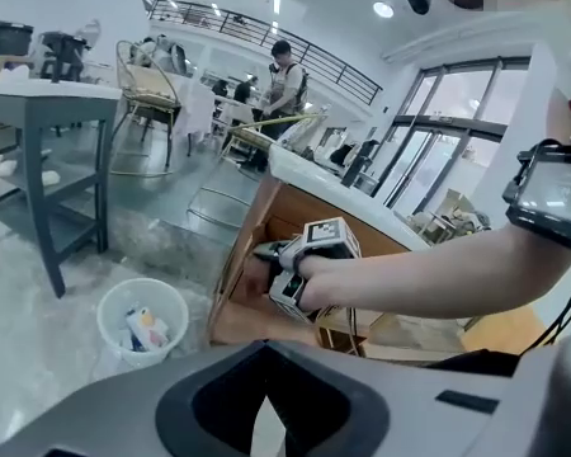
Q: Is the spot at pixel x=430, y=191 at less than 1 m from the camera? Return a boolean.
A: false
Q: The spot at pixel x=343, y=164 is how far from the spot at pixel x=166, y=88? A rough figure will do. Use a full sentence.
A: Taking depth into account, the spot at pixel x=166, y=88 and the spot at pixel x=343, y=164 are 5.0 m apart.
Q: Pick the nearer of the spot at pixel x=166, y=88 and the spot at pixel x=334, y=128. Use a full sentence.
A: Comparing how far the spot at pixel x=166, y=88 and the spot at pixel x=334, y=128 are from the camera, the nearer is the spot at pixel x=166, y=88.
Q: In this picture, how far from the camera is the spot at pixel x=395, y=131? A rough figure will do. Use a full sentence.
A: In this image, the depth of the spot at pixel x=395, y=131 is roughly 4.6 m.
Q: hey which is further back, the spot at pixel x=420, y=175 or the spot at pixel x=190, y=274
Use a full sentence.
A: Depth comparison of the spot at pixel x=420, y=175 and the spot at pixel x=190, y=274: the farther is the spot at pixel x=420, y=175.
